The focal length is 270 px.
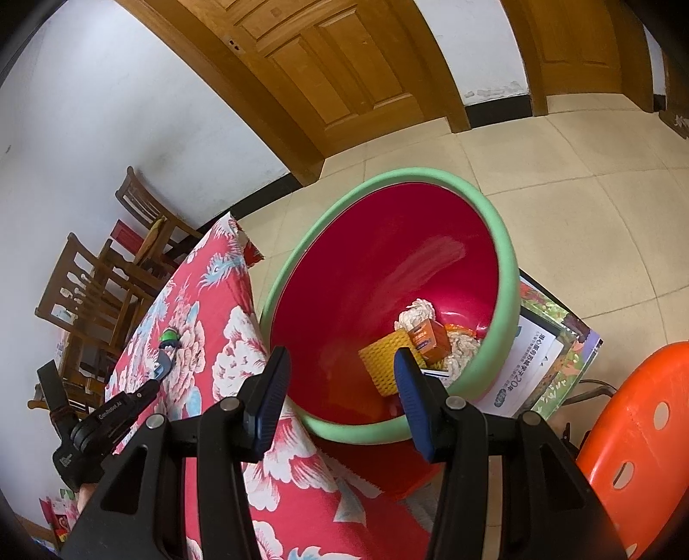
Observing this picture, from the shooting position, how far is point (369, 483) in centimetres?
17.1

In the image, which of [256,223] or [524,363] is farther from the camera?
[256,223]

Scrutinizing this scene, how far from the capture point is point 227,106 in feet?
3.347

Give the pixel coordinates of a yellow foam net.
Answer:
(381, 359)

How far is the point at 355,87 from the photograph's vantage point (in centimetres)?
107.7

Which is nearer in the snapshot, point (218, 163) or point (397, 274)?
point (397, 274)

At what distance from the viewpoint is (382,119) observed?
1225mm

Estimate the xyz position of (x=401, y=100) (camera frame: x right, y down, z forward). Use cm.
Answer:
(30.7, -95.7, 110.2)

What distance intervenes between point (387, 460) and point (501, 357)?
0.472ft

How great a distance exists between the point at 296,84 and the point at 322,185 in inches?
23.76

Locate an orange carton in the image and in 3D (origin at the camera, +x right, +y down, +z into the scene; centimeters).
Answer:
[428, 338], at (11.8, 7.2, 34.5)

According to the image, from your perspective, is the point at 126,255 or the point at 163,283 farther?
the point at 126,255

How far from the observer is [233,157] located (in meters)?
1.315

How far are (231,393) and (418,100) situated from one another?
1455 mm

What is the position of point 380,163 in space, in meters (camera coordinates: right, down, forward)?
(0.189, -0.601, 1.203)

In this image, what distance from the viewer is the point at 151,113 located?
0.986 metres

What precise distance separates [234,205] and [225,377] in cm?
169.3

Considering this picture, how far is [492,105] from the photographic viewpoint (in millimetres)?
847

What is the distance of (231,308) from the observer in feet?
0.830
